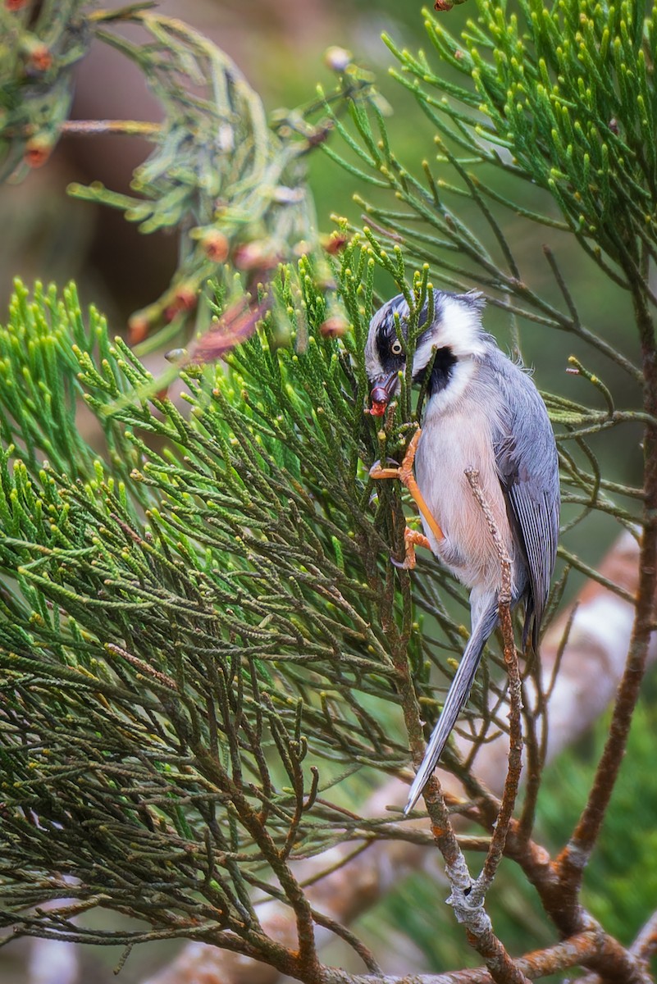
What is the true length of the bird, not its size in pixels?
A) 110 mm
B) 60 mm
Answer:
A
Tell me how far into the scene the bird sits, measured from the camera.
A) 72 mm
B) 147 mm
C) 301 mm
D) 614 mm
Answer:
C
What's the actual width across the bird?
A) 40 mm
B) 313 mm
C) 80 mm
D) 158 mm
Answer:
A
Report the depth value at the brown twig seen at (513, 693).
A) 353 mm
B) 232 mm
Answer:
B
If you measured straight from the bird seen at (458, 444) to the brown twig seen at (513, 693) with a ruler, what would you get?
A) 163 mm
B) 651 mm
C) 326 mm
D) 82 mm
Answer:
D
